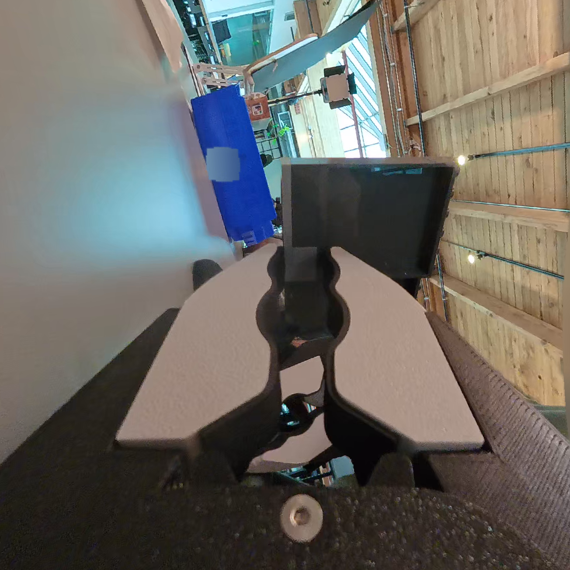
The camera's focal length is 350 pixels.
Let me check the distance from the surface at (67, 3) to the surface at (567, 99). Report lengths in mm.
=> roughly 3772mm
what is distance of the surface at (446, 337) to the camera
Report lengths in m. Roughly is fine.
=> roughly 0.08m
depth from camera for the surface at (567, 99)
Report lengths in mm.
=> roughly 2704mm
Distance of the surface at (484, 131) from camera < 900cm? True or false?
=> true
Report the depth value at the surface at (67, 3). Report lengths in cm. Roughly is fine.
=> roughly 20cm
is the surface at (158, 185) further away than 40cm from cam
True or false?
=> false
